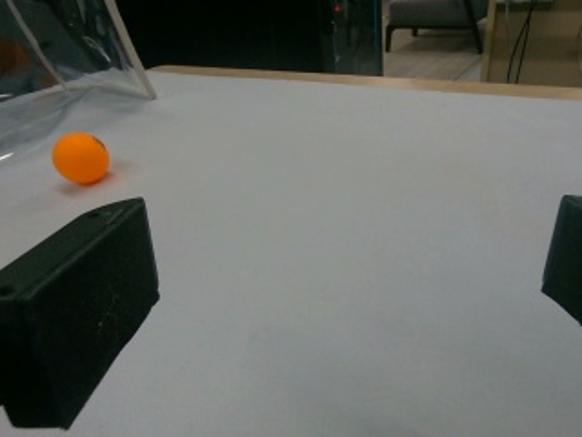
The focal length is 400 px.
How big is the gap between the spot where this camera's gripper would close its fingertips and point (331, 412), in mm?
73

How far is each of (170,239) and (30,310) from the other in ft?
0.659

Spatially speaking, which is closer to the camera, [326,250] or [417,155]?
[326,250]

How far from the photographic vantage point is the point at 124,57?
1.683 ft

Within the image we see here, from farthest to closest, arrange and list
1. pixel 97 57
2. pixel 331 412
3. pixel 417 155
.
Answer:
pixel 97 57, pixel 417 155, pixel 331 412

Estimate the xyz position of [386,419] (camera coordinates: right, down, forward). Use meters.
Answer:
(0.034, 0.071, 0.138)

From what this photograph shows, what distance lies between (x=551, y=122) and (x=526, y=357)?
9.41 inches

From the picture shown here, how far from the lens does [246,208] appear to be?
0.270m

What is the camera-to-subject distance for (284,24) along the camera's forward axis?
181.3 centimetres

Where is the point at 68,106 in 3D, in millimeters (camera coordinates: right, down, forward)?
(-292, -147, 542)

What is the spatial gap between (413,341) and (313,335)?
43mm

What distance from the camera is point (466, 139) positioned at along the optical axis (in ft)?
1.002

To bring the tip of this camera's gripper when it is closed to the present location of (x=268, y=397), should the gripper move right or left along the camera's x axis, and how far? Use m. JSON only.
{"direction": "left", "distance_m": 0.026}

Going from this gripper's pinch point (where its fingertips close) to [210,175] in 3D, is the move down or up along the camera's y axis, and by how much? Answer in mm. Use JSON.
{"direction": "up", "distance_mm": 40}

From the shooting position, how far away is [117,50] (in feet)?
1.688

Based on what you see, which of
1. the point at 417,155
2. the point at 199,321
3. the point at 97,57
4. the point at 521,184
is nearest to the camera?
the point at 199,321

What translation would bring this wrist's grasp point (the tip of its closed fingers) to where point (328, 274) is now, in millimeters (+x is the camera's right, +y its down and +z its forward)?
(2, 22, 93)

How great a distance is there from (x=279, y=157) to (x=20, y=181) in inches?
9.06

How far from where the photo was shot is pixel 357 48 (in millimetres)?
2090

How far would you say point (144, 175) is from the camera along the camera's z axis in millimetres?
337

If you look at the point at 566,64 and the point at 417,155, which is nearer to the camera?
the point at 417,155

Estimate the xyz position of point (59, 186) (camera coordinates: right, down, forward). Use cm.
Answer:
(-19.2, -2.6, 34.3)

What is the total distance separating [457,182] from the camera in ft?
0.839

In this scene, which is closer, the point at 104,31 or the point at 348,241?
the point at 348,241

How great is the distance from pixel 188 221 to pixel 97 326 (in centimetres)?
20.1

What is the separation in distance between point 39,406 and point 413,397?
0.399 feet

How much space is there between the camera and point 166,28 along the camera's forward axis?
1462mm
